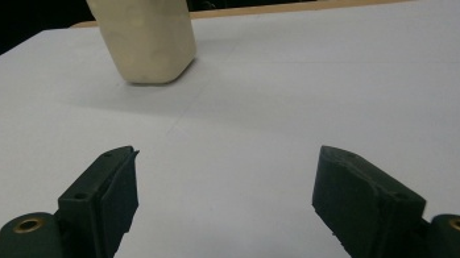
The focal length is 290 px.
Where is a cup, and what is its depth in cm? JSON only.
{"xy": [149, 40], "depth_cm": 28.4}
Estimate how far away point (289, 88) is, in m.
0.267
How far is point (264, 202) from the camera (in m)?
0.182
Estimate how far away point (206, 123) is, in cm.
25.7
